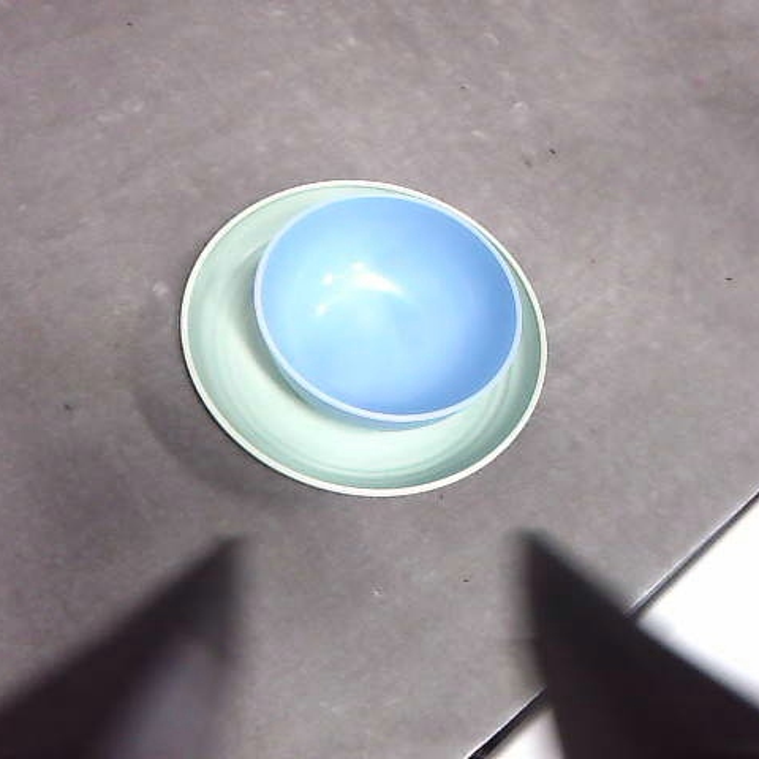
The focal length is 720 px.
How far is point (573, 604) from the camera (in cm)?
9.4
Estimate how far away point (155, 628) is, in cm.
8.9
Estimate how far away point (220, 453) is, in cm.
37.2
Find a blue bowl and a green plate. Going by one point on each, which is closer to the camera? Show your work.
Blue bowl: pixel (389, 307), depth: about 41.8 cm
Green plate: pixel (332, 454), depth: about 36.6 cm
Compare the depths: 36.6 < 41.8
Closer to the camera: green plate
